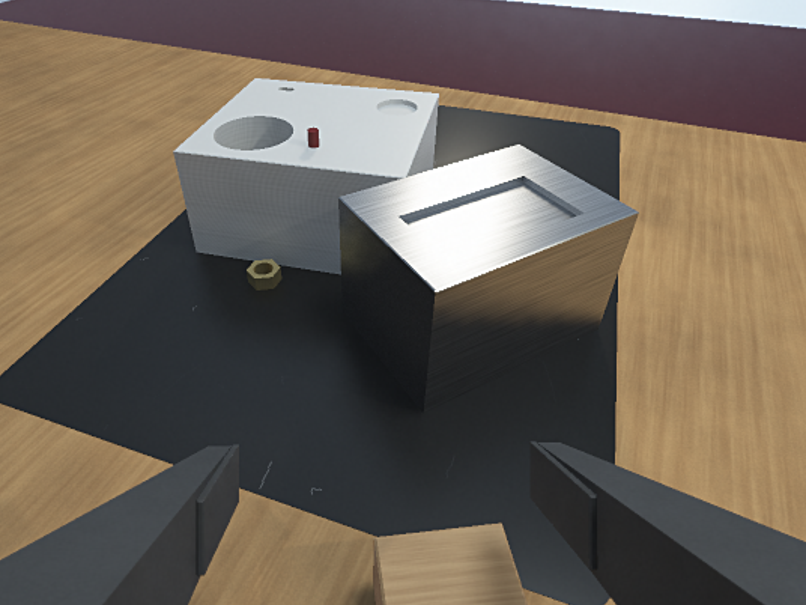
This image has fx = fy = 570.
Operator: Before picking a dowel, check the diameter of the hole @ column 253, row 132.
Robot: 4.4 centimetres
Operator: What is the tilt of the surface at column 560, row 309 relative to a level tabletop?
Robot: 90 deg
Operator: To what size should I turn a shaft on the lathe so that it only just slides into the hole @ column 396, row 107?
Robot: 2.4 centimetres
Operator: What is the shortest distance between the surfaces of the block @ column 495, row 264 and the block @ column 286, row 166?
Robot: 0.4 centimetres
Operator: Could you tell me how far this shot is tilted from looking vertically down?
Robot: 49 deg
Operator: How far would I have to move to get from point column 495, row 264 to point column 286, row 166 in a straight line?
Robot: 12.3 centimetres
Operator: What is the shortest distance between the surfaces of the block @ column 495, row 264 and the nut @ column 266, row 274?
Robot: 4.2 centimetres
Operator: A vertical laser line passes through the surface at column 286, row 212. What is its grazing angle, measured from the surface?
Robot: 0 deg
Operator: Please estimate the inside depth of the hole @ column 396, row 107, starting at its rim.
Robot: 0.3 centimetres
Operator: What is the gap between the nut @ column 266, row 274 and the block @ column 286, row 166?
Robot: 0.6 centimetres
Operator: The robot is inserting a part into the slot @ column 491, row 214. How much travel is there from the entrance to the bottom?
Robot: 0.3 centimetres
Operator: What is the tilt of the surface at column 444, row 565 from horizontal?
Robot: 0 deg
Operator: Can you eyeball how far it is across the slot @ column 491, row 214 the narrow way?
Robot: 3.7 centimetres
